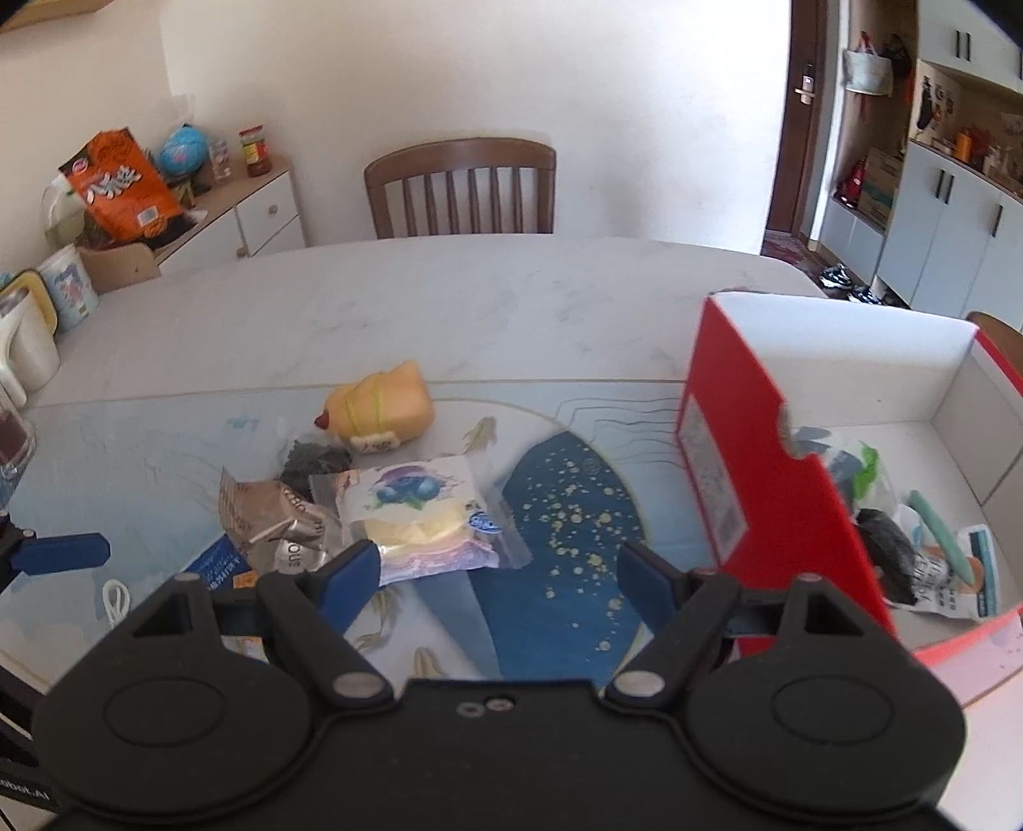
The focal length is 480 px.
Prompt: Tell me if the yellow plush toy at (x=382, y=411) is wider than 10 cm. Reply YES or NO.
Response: NO

